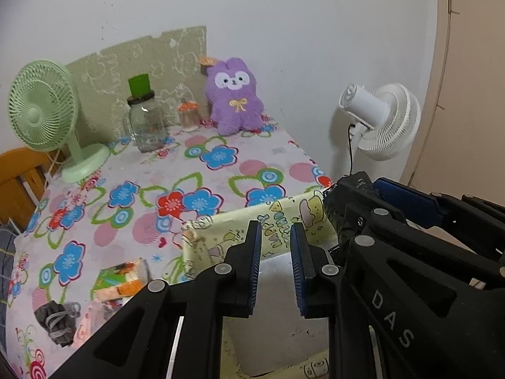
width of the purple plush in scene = 0.12 m.
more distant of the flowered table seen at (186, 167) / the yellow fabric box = The flowered table.
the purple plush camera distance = 0.50 m.
